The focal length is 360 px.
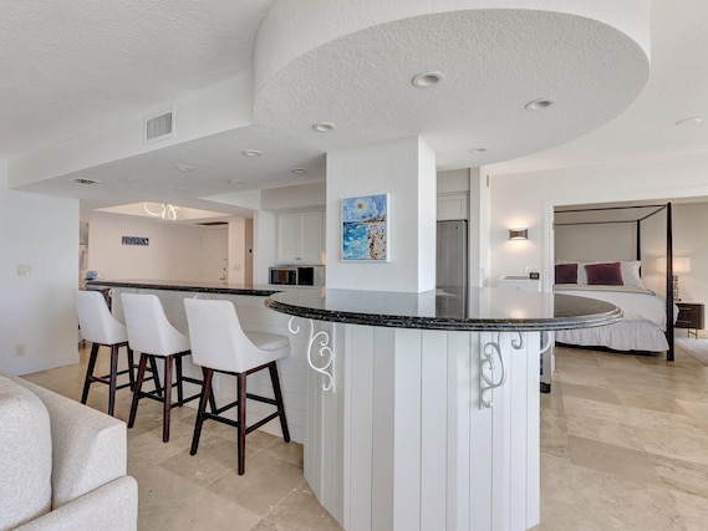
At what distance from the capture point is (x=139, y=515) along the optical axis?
169 cm

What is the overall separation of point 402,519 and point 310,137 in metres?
2.01

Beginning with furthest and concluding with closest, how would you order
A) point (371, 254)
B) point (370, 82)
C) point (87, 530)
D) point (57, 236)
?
1. point (57, 236)
2. point (371, 254)
3. point (370, 82)
4. point (87, 530)

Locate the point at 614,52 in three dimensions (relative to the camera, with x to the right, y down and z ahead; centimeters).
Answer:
(90, -74, 129)

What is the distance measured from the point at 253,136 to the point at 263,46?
0.68m

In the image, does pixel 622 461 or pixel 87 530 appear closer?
pixel 87 530

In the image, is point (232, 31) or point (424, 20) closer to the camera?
point (424, 20)

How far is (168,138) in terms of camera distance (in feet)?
7.61

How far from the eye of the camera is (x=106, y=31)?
1.61 m

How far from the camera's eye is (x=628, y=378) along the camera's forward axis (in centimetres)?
391

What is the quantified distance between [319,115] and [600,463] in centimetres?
264

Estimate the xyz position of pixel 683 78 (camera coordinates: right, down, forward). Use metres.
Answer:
(2.10, -1.19, 2.39)

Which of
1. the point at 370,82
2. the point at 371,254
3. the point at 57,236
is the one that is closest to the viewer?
the point at 370,82

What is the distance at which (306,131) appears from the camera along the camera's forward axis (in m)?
2.06

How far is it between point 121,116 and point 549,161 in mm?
4318

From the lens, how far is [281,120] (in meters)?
1.89

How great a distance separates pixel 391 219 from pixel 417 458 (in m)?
1.31

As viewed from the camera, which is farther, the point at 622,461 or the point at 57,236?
the point at 57,236

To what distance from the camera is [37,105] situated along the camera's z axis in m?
2.33

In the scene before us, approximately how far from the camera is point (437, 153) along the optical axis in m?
2.49

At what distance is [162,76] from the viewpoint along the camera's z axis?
202cm

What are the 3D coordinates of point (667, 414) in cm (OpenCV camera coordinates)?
(251, 120, 299)

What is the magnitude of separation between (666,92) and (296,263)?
433 cm
